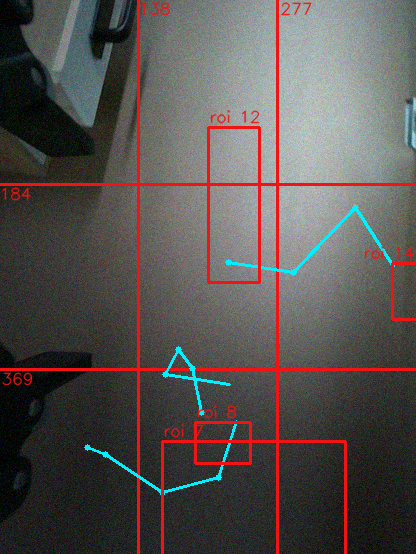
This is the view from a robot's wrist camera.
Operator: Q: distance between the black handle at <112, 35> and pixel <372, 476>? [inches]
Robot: roughly 22.5 inches
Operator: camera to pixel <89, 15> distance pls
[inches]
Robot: roughly 13.4 inches
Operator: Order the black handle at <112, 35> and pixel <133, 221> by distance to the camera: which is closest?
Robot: the black handle at <112, 35>
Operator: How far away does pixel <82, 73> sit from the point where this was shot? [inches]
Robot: roughly 13.3 inches
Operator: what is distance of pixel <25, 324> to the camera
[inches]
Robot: roughly 17.5 inches
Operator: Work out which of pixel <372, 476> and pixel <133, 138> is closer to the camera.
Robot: pixel <372, 476>
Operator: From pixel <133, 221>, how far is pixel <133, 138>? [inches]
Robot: roughly 5.2 inches
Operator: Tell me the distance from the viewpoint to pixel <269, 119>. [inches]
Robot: roughly 19.5 inches
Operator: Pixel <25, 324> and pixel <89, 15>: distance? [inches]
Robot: roughly 14.5 inches
